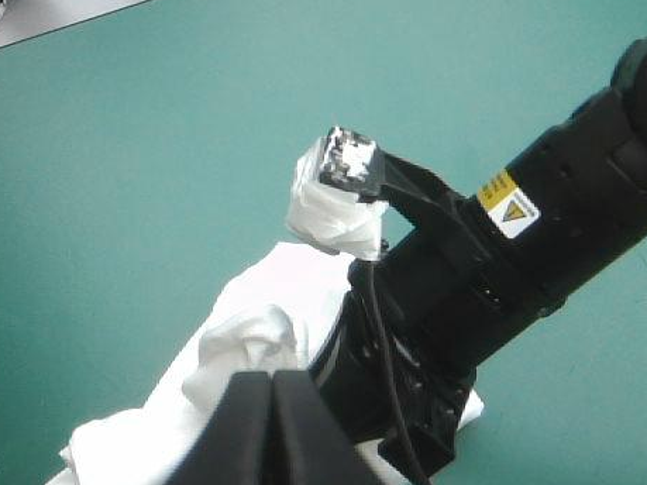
What is the depth value of the surface at [223, 81]? Use millimetres. 588
How far is the surface at [217, 429] away from the surface at [123, 301]? Use millimetres. 413
Is it the case that the surface at [255, 48] is closer to the camera than the surface at [217, 429]? True or false? False.
The surface at [255, 48] and the surface at [553, 106]: distance? Use millimetres. 261
